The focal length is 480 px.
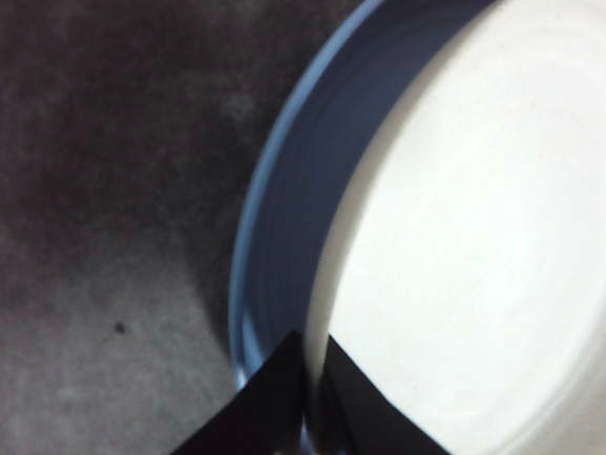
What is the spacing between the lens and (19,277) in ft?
0.385

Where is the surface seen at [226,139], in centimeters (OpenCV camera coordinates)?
(-2.1, -2.5, 13.3)

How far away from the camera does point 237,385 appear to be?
15.6 centimetres

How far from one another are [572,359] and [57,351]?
215 millimetres

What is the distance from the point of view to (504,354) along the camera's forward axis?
0.672ft

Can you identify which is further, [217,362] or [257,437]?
[217,362]

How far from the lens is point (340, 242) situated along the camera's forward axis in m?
0.107

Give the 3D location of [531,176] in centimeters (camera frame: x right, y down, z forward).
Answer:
(8.4, -1.9, 17.4)

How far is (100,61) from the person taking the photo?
0.114 m

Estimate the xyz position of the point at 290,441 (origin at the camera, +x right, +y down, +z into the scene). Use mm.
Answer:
(-2, 42, 94)

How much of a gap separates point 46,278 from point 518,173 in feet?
0.499

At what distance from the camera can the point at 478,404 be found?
202 mm

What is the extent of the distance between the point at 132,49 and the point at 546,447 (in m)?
0.227

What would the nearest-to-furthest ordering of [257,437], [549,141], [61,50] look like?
[257,437] → [61,50] → [549,141]

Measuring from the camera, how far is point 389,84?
0.497 ft

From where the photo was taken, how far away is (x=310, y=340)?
0.099 meters

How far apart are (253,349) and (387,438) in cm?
8.7

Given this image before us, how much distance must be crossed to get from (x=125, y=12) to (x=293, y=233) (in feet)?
0.251

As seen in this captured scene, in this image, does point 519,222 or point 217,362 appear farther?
point 519,222

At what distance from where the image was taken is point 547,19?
0.462 ft

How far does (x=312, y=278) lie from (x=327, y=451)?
0.211 ft

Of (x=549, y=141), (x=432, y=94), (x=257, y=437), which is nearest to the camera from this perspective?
(x=257, y=437)

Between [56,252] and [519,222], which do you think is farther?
[519,222]
